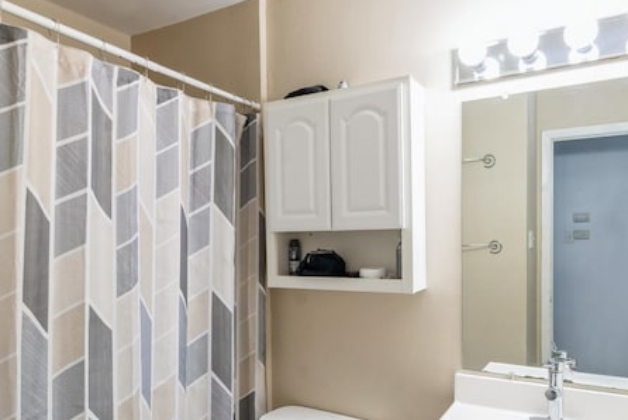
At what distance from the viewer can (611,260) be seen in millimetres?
1343

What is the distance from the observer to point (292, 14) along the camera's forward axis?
192cm

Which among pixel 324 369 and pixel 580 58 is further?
pixel 324 369

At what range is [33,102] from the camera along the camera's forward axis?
3.78ft

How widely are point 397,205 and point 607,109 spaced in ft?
2.20

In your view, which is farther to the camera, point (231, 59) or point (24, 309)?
point (231, 59)

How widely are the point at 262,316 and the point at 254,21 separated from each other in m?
1.25

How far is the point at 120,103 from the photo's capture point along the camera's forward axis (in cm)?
138

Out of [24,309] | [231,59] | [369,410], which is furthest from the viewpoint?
[231,59]

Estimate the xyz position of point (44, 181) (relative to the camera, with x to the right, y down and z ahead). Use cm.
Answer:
(-68, -7, 116)

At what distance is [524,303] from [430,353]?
363mm

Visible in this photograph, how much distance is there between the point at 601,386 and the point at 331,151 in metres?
1.12

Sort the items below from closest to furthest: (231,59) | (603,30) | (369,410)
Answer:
(603,30), (369,410), (231,59)

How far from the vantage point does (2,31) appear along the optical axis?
1.12 m

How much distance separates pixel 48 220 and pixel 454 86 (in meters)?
1.31

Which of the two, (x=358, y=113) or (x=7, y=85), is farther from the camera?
(x=358, y=113)

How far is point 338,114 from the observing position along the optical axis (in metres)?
1.59

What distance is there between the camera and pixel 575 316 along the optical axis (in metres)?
1.39

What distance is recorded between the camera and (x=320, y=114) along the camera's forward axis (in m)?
1.62

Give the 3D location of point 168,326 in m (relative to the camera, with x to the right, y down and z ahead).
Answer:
(-0.49, 0.39, 1.50)

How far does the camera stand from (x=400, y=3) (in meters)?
1.68

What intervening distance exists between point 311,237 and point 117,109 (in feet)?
2.75

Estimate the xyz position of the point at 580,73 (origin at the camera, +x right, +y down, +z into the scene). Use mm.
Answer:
(818, -413, 1410)
